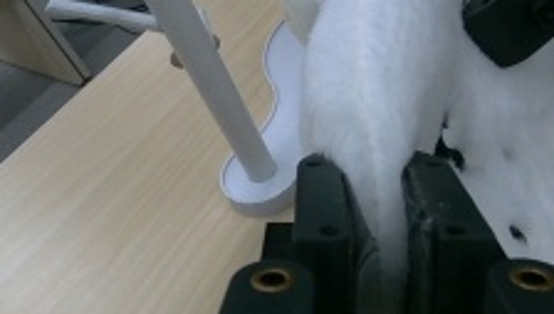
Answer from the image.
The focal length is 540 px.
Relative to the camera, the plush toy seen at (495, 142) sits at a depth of 150 millimetres.
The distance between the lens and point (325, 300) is 79 millimetres.
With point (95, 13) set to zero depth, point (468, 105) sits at -116 millimetres.
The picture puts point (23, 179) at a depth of 450 millimetres.
